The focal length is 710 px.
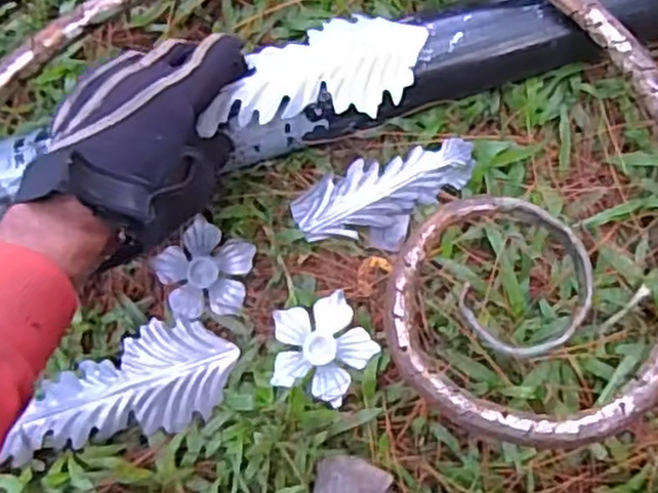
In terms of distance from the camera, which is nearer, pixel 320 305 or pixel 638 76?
pixel 638 76

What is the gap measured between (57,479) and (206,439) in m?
0.11

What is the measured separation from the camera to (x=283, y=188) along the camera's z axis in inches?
22.50

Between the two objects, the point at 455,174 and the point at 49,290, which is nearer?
the point at 49,290

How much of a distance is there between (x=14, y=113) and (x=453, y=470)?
444mm

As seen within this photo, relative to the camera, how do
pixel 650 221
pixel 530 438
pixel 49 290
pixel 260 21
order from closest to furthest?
pixel 49 290
pixel 530 438
pixel 650 221
pixel 260 21

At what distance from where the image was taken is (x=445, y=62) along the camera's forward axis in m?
0.52

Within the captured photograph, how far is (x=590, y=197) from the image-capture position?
54.2 cm

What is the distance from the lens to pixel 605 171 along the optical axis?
545 mm

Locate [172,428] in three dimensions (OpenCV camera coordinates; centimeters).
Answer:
(-11.3, 13.2, 55.7)

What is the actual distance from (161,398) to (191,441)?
0.127ft

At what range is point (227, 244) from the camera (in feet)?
1.89

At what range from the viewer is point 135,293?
1.904 ft

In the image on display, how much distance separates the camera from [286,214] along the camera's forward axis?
0.56 metres

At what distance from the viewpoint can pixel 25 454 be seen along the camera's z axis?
56.5cm

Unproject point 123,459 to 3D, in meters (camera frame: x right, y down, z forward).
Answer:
(-0.143, 0.148, 0.541)

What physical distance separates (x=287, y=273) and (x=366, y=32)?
7.62 inches

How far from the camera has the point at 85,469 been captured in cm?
55.6

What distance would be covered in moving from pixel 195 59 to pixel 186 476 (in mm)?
299

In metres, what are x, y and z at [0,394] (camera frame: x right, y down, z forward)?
(-0.143, 0.063, 0.338)

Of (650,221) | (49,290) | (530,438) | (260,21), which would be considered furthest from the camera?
(260,21)

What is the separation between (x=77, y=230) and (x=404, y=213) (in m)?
0.25
